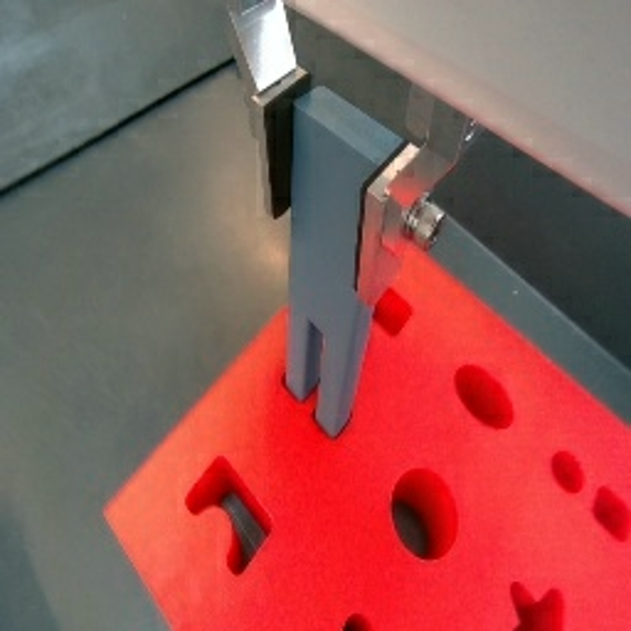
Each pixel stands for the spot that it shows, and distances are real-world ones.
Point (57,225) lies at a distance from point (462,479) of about 34.4 cm.
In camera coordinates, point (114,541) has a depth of 22.8 cm.
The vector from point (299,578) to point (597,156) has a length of 17.3 cm.
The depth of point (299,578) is 18.2 cm.
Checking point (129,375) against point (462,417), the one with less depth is point (462,417).
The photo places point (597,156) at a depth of 6.2 cm.
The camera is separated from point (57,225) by 32.6 cm.
